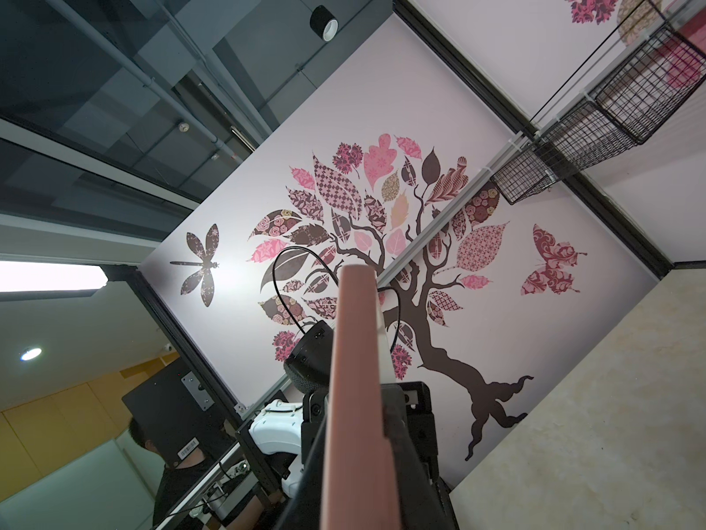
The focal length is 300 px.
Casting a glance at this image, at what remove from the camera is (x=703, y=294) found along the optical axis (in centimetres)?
55.0

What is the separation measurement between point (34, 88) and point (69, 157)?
341 mm

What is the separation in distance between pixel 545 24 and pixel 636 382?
65.2 centimetres

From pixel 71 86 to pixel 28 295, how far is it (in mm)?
1831

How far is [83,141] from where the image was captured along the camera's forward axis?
1.89m

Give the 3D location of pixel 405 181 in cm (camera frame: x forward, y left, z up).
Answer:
(80.2, -14.4, 21.5)

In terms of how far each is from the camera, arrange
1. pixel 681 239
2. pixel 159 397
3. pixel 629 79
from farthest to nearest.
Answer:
pixel 159 397, pixel 681 239, pixel 629 79

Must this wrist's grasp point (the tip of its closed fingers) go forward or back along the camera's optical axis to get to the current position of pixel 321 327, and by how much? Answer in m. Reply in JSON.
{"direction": "forward", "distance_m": 0.235}

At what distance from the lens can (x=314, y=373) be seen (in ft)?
1.03

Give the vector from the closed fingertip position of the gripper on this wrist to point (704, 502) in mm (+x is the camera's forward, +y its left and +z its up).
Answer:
(252, -411, -214)

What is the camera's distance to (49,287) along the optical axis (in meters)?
0.60

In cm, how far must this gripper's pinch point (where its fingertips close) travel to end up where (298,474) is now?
47.2

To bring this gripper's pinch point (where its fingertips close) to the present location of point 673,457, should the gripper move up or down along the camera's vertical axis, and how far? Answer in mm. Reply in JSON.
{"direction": "down", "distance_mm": 198}

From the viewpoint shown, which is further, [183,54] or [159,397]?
[183,54]

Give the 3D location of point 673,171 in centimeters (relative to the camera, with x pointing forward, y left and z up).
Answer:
(55.5, -62.9, 17.1)

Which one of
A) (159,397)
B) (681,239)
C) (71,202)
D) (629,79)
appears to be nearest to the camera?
(629,79)

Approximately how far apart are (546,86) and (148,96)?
229.6 cm

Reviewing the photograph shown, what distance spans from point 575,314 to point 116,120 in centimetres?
258.5

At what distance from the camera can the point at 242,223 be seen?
2.748ft

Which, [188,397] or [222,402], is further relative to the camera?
[188,397]

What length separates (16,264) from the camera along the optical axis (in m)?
0.56

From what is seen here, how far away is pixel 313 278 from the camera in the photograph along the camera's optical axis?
81.3 cm

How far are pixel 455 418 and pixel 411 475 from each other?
0.81 metres

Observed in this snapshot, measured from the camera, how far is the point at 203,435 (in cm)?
87.0

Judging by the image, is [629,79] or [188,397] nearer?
[629,79]

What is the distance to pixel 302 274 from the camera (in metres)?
0.82

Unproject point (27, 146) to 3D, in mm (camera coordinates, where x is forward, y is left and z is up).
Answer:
(1595, 1718, 586)
